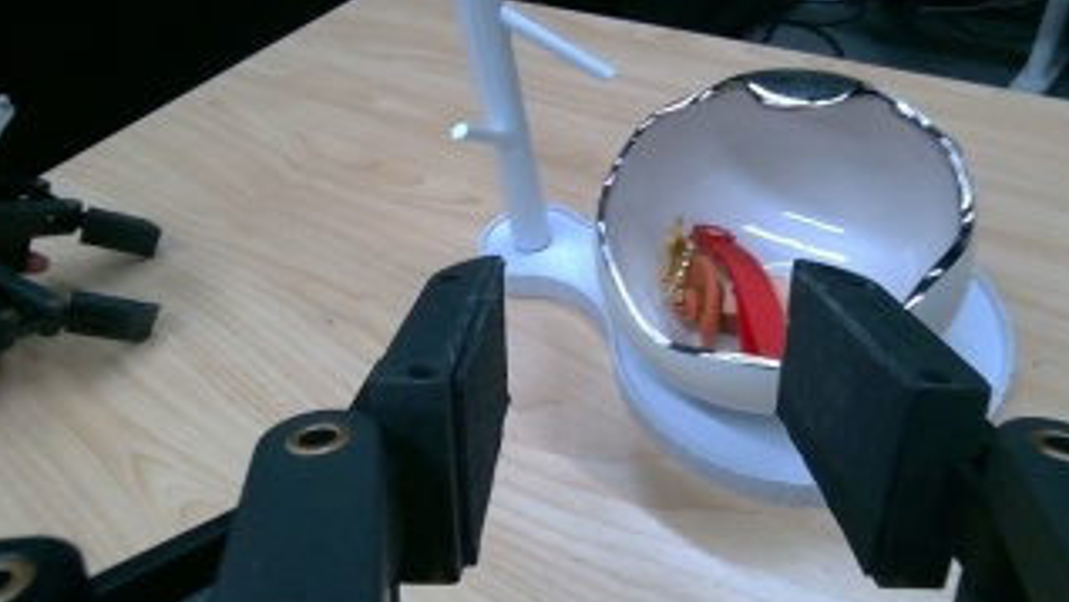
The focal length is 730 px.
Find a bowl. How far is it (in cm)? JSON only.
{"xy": [788, 166], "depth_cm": 31.9}
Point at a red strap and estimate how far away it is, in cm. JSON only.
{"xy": [758, 304], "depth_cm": 27.8}
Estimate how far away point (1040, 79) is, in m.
1.45
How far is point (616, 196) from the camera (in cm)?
28.7
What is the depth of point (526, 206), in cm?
36.3
